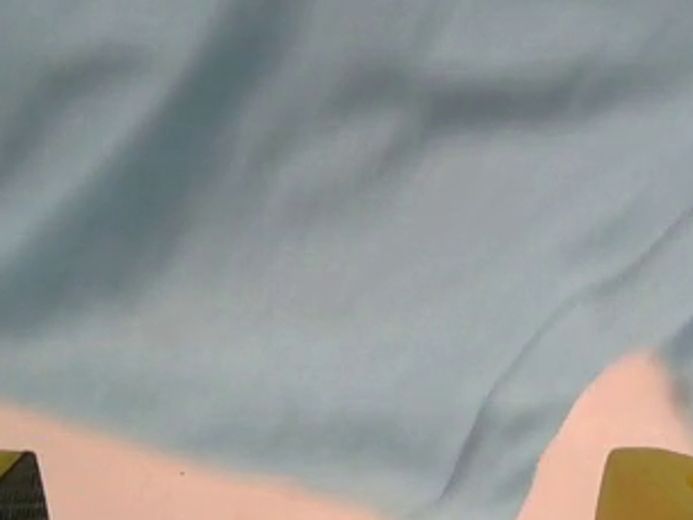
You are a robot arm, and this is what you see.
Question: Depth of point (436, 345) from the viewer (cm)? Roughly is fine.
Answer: Its depth is about 21 cm.

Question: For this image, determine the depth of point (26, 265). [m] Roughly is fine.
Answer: About 0.17 m.

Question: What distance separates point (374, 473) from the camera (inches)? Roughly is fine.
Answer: Depth: 9 in.

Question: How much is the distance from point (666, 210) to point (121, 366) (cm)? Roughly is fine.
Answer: Roughly 12 cm in a straight line.

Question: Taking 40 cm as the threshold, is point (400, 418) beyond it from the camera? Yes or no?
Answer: no

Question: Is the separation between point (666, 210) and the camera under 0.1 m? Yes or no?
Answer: no

